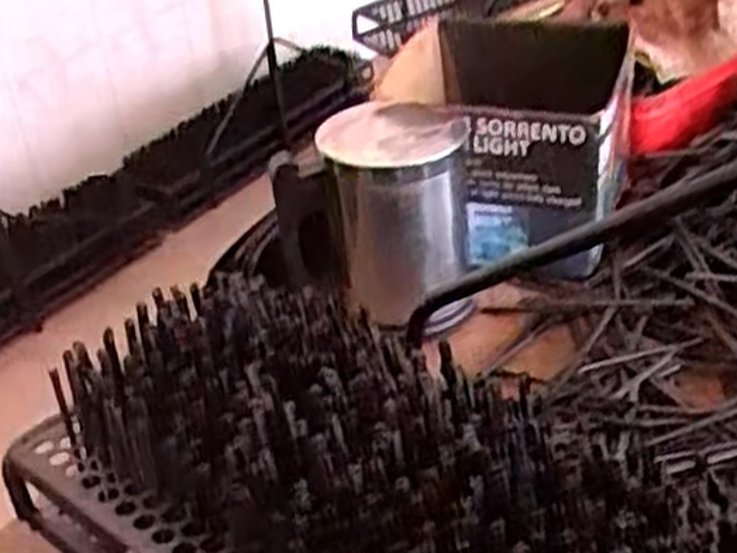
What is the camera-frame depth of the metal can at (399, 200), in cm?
59.2
